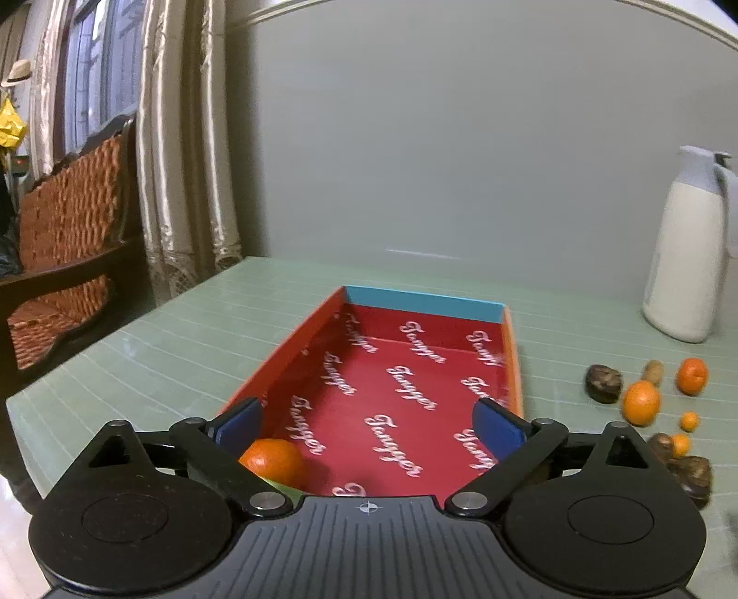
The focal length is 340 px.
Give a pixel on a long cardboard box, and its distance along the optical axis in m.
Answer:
[512,349], 0.232 m

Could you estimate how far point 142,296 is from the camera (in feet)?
2.174

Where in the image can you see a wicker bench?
[69,240]

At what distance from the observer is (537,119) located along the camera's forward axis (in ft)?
1.313

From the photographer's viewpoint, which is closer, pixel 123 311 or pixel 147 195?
pixel 147 195

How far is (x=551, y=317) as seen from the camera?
39.3 cm

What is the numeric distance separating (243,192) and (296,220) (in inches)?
5.46

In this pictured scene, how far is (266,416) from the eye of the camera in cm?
22.1

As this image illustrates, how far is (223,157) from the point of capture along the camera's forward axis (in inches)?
22.34

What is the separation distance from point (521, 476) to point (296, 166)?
63.5 cm

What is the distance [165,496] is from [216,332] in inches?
13.48

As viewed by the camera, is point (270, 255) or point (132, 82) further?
point (132, 82)

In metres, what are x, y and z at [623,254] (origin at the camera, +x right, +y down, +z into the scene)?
(0.396, -0.100, 0.420)

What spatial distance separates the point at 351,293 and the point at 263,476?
0.690ft

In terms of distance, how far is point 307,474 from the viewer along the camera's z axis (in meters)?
0.202

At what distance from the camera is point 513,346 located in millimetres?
235

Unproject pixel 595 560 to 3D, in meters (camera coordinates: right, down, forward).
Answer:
(0.037, 0.040, 0.037)

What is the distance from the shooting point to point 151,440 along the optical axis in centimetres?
8.1

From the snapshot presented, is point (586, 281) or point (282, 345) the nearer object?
point (282, 345)
